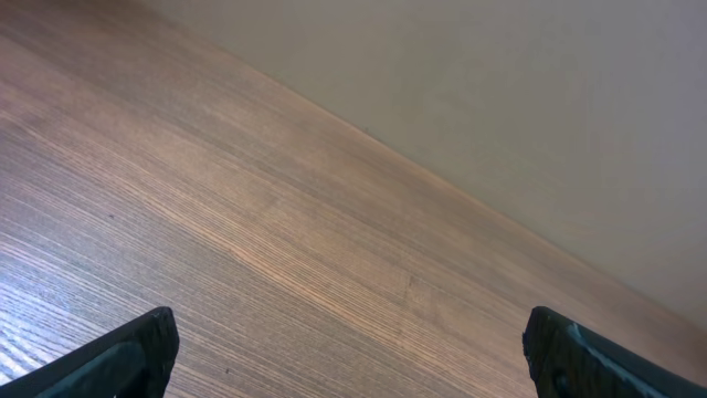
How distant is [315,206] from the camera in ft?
1.327

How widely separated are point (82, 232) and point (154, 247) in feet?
0.156

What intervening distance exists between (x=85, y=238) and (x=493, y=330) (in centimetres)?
37.9

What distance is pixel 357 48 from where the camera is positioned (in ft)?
1.853

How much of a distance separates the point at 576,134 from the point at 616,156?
7.3 centimetres

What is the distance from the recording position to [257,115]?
498 mm

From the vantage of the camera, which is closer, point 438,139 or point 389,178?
point 389,178

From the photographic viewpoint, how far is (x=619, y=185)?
56.8cm

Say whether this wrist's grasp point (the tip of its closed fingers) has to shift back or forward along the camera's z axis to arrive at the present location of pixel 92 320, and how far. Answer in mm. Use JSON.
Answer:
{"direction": "forward", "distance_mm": 121}

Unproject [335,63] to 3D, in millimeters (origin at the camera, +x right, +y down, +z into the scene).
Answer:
(-31, -222, 584)

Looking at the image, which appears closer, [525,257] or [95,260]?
[95,260]

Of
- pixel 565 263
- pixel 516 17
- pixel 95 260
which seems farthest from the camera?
pixel 565 263

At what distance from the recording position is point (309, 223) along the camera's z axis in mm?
377

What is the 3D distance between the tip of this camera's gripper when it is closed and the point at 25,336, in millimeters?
210

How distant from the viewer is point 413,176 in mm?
583

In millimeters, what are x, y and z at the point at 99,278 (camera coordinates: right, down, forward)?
(-169, 52, 237)

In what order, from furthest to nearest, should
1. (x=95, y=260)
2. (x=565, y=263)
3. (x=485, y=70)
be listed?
(x=565, y=263), (x=485, y=70), (x=95, y=260)

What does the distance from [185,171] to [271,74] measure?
33.0 cm

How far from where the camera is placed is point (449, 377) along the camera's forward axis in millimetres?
306

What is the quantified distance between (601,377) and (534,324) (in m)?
0.024

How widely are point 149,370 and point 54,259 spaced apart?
21.2 cm

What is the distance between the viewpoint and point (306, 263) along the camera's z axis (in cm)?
33.2

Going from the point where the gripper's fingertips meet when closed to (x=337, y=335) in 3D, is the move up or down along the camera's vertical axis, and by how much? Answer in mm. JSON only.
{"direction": "down", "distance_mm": 75}

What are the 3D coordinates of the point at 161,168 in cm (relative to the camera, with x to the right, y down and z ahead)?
(-18.2, -3.0, 33.8)

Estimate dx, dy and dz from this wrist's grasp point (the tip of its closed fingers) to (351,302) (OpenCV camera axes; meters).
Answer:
(-0.001, 0.058, 0.227)

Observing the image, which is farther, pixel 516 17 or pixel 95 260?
pixel 516 17

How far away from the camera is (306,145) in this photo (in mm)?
499
